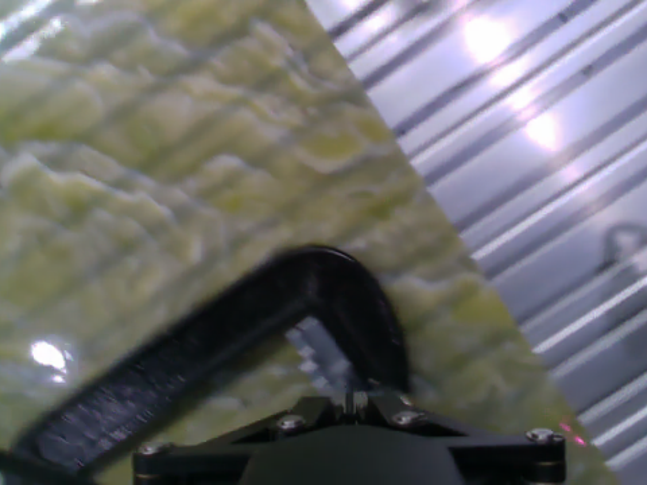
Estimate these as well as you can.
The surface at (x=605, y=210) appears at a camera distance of 40 cm.
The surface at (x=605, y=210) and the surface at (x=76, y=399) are 37 cm apart.
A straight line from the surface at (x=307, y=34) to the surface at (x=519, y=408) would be 29 cm long.
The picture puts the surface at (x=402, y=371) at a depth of 39 cm.
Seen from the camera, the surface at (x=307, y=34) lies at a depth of 40 cm.
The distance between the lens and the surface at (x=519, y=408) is 41 cm.
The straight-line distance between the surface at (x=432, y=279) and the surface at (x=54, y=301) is 26 cm.
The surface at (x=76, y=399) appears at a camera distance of 42 cm.
